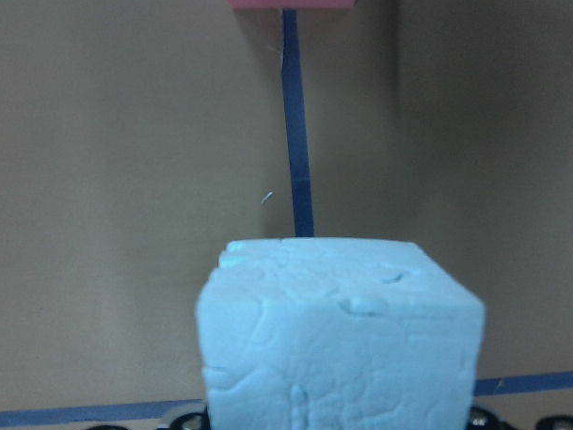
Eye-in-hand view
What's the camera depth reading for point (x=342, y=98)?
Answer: Roughly 8.6 inches.
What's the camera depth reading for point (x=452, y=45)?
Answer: Roughly 8.4 inches.
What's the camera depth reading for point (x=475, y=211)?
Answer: Roughly 8.9 inches.
